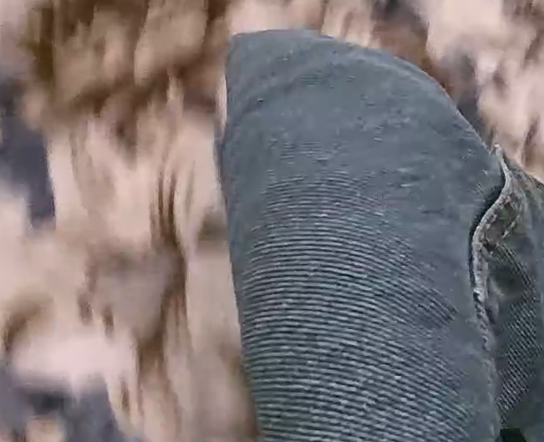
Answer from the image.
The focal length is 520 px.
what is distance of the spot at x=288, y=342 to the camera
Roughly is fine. about 9 centimeters
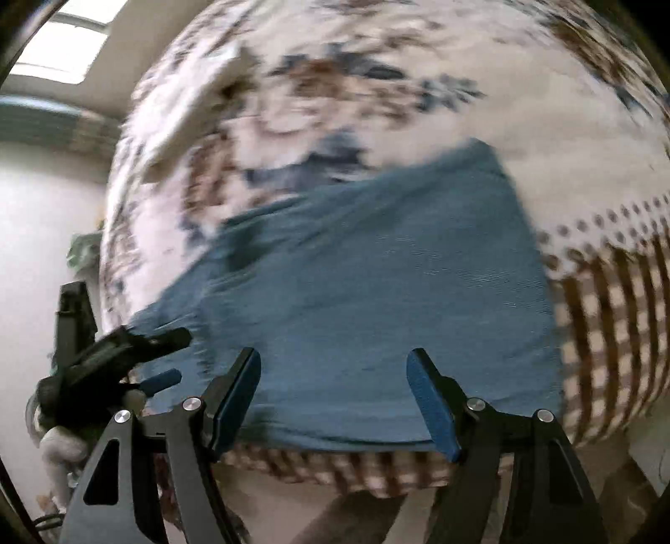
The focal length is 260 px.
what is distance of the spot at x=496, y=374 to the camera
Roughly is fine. about 18 centimeters
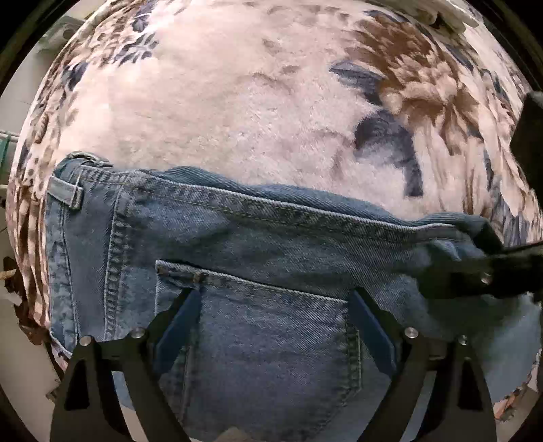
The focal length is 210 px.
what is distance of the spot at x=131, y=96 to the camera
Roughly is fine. about 16 centimeters
